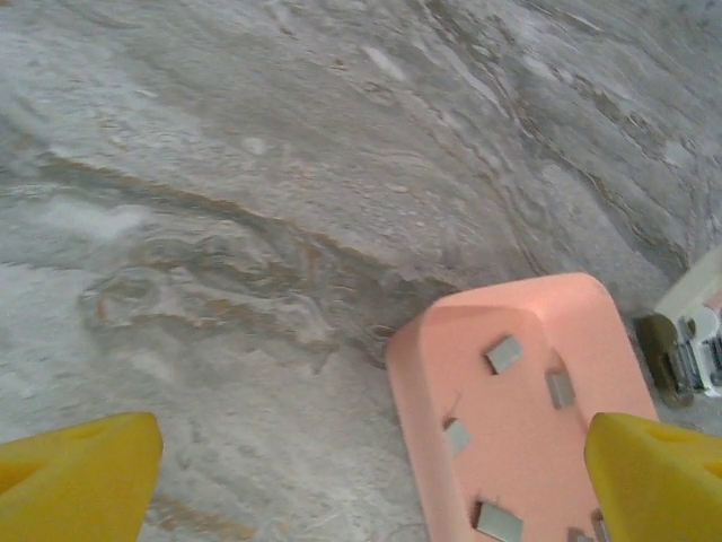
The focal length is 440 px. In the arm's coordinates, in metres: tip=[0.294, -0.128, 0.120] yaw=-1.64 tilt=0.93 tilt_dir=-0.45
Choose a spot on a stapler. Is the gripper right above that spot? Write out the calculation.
Stapler: at (677, 356)
Spot straight below the gripper: (258, 445)
Offset right in the picture ≈ 0.271 m
Offset up in the picture ≈ 0.057 m
Picture right, in the arm's axes = (cos(yaw), sin(yaw)) = (cos(-1.64), sin(-1.64)) = (-0.069, -0.998)
Picture up, in the arm's axes = (-sin(yaw), cos(yaw)) = (0.998, -0.069)
Move = offset right * picture right + offset up * picture up = 0.271 * (-0.069, -0.998) + 0.057 * (0.998, -0.069) = (0.038, -0.274) m
Target = tip + move = (0.294, -0.128) + (0.038, -0.274) = (0.332, -0.402) m
Distance to move = sqrt(0.038^2 + (-0.274)^2) = 0.277 m
Lined up (within 0.02 m)? 0.277 >= 0.02, so no
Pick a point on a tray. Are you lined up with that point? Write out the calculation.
Tray: at (508, 306)
Spot straight below the gripper: (258, 445)
Offset right in the picture ≈ 0.138 m
Offset up in the picture ≈ 0.078 m
Picture right, in the arm's axes = (cos(yaw), sin(yaw)) = (cos(-1.64), sin(-1.64)) = (-0.069, -0.998)
Picture up, in the arm's axes = (-sin(yaw), cos(yaw)) = (0.998, -0.069)
Move = offset right * picture right + offset up * picture up = 0.138 * (-0.069, -0.998) + 0.078 * (0.998, -0.069) = (0.068, -0.143) m
Target = tip + move = (0.294, -0.128) + (0.068, -0.143) = (0.362, -0.271) m
Distance to move = sqrt(0.068^2 + (-0.143)^2) = 0.158 m
Lined up (within 0.02 m)? 0.158 >= 0.02, so no
